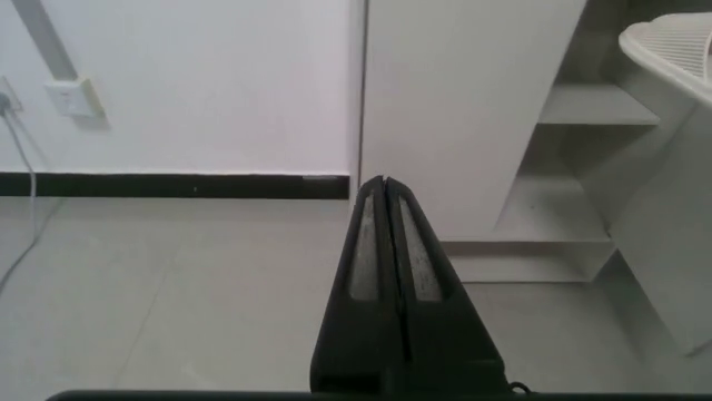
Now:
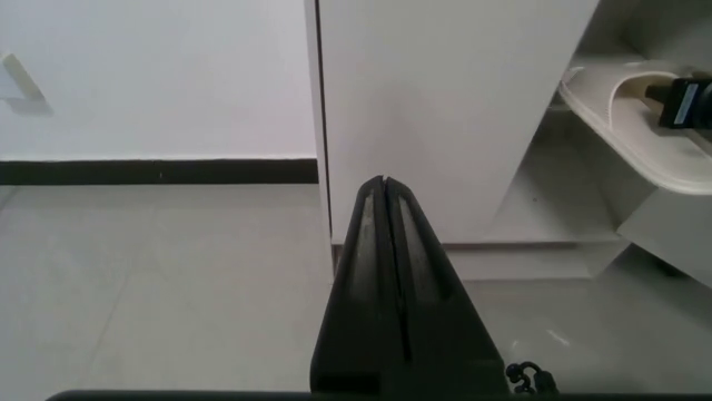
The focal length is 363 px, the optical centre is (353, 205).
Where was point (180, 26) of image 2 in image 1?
[233, 57]
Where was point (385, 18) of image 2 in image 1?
[418, 43]
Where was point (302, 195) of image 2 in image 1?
[327, 210]
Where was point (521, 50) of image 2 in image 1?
[519, 70]
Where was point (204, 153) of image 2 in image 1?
[239, 167]
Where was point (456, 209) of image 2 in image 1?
[468, 207]
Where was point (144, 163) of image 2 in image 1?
[184, 176]
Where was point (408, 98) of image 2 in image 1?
[432, 107]
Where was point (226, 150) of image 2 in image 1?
[259, 166]
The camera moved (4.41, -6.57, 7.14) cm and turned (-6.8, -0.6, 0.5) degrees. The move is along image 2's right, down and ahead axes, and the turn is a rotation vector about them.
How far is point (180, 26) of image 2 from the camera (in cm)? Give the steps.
Same point in image 1: (233, 57)
Lens distortion: small
Without the rotation = (233, 57) rotated by (6.8, 0.6, -0.5) degrees = (229, 6)
Parallax in x = 229 - 180 = 49 px
Pixels from centre = 229 - 353 = -124 px
Depth = (focal length · move right - pixels from centre · move ahead) / parallax = (363 · 4.41 - (-124) · 7.14) / 49 = (1600.83 - (-885.36)) / 49 = 2486.19 / 49 = 50.7 cm
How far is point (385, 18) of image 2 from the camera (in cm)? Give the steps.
Same point in image 1: (418, 43)
Lens distortion: small
Without the rotation = (418, 43) rotated by (6.8, 0.6, -0.5) degrees = (425, -13)
Parallax in x = 425 - 385 = 40 px
Pixels from centre = 425 - 353 = 72 px
Depth = (focal length · move right - pixels from centre · move ahead) / parallax = (363 · 4.41 - 72 · 7.14) / 40 = (1600.83 - 514.08) / 40 = 1086.75 / 40 = 27.2 cm
